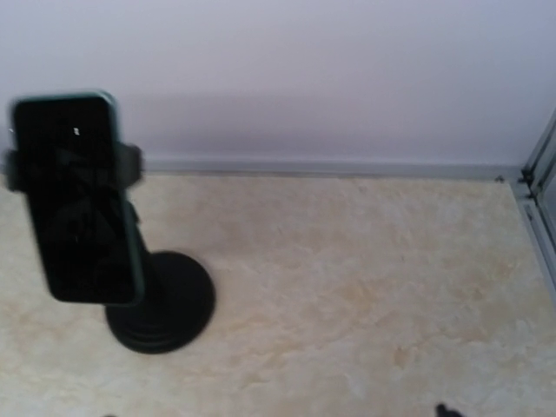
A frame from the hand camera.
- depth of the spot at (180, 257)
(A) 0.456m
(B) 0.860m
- A
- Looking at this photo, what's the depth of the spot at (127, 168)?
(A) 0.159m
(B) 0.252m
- B
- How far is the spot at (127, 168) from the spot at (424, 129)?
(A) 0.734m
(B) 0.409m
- B
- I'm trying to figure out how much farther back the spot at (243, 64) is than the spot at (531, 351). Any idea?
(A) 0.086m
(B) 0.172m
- A
